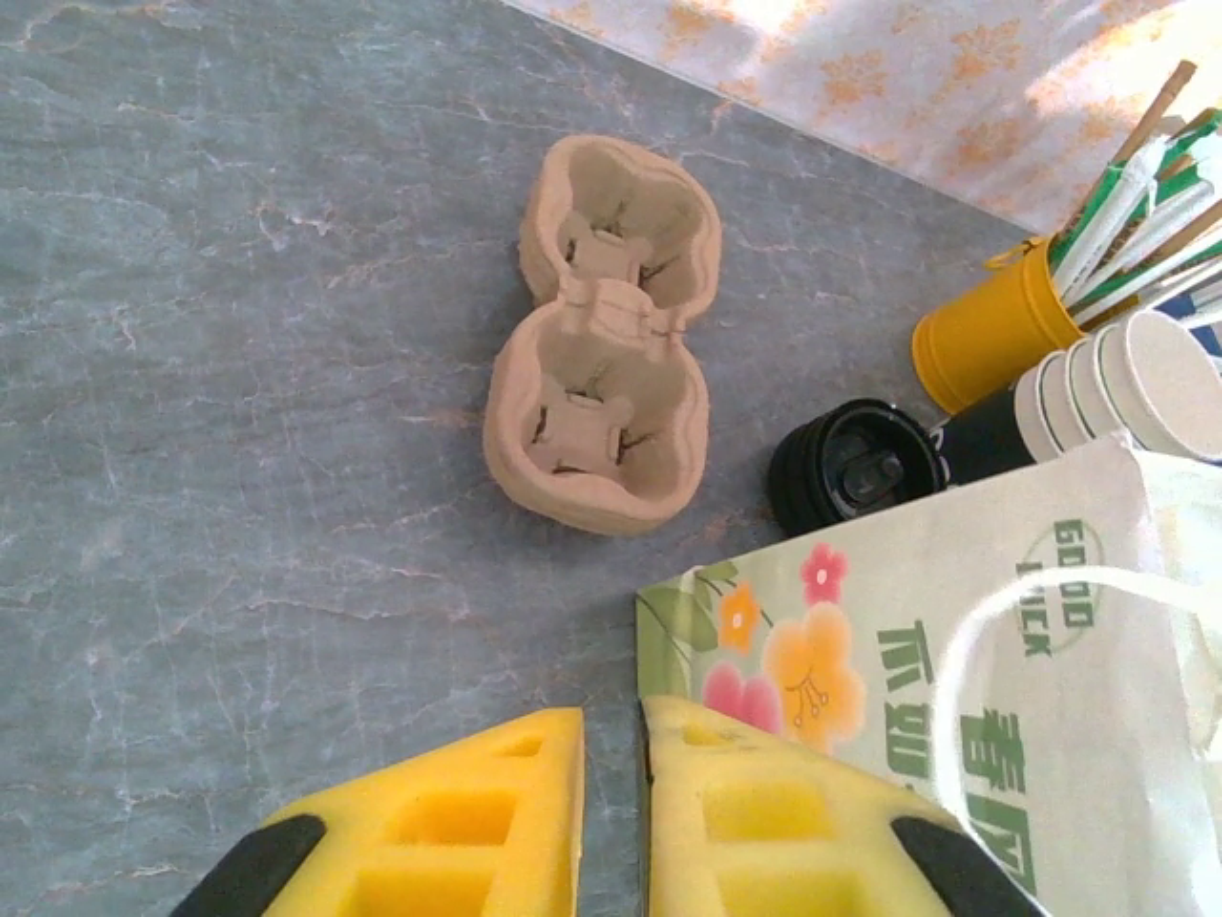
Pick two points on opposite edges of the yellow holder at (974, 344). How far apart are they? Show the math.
Actual size ≈ 10.8 cm
Opposite edges: (918, 368), (1054, 290)
Size in pixels = √((1054 − 918)² + (368 − 290)²) = 157 px
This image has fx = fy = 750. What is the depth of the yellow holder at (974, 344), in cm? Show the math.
Distance = focal length × actual size / size in pixels = 750 × 10.8 / 157 = 51.6 cm
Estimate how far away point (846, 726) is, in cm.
23.8
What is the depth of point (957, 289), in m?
0.615
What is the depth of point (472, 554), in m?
0.378
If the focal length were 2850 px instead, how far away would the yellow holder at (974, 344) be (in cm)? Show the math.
Distance = focal length × actual size / size in pixels = 2850 × 10.8 / 157 = 196.1 cm
